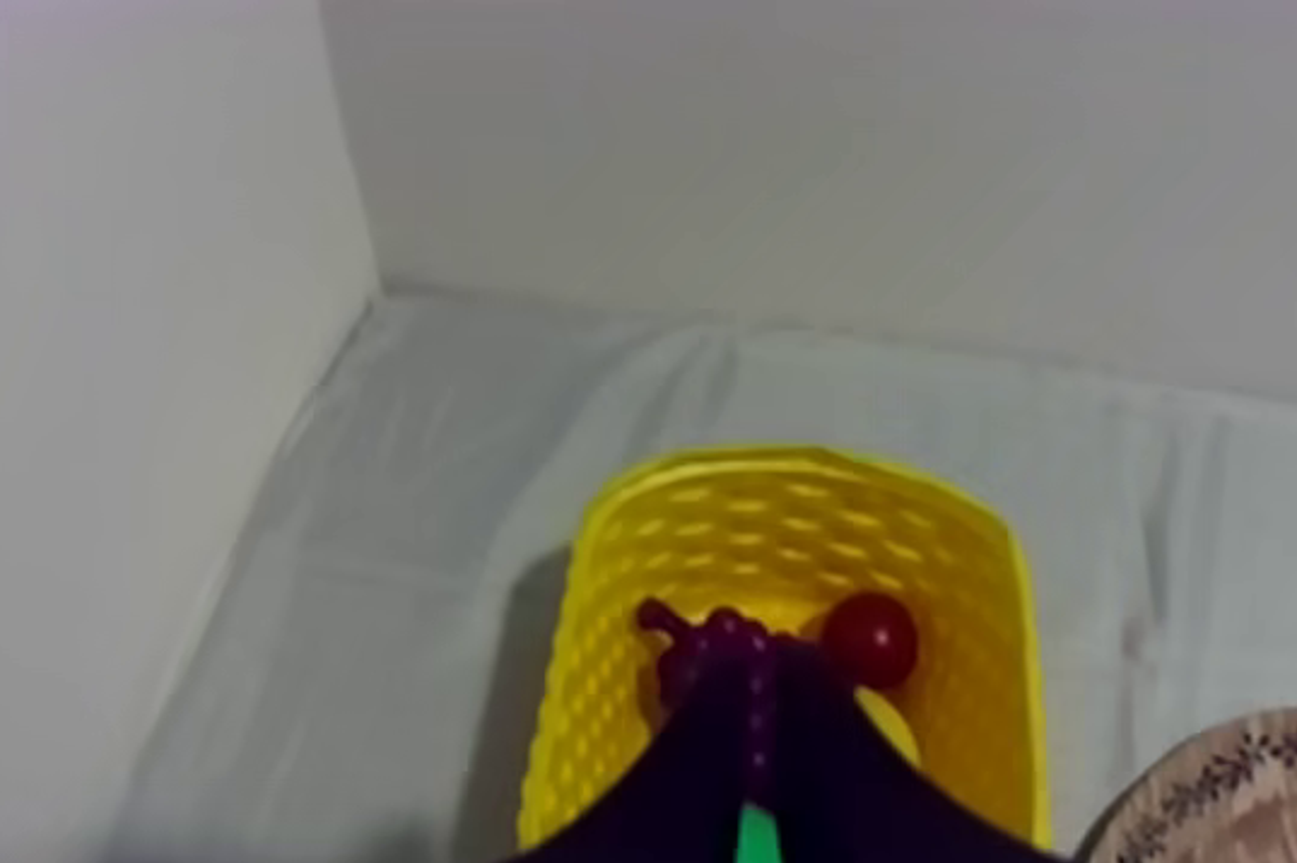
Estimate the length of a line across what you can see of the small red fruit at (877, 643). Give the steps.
Real span ≈ 5.2 cm
Edges: (837, 603), (911, 677)
Span in pixels = √((911 − 837)² + (677 − 603)²) = 105 px
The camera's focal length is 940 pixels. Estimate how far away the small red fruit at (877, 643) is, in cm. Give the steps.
Depth = focal length × real span / span in pixels = 940 × 5.2 / 105 = 46.6 cm
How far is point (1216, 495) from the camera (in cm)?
57.9
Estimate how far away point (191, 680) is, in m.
0.465
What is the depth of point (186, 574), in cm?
47.9
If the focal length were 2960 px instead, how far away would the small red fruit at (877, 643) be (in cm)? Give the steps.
Depth = focal length × real span / span in pixels = 2960 × 5.2 / 105 = 146.6 cm
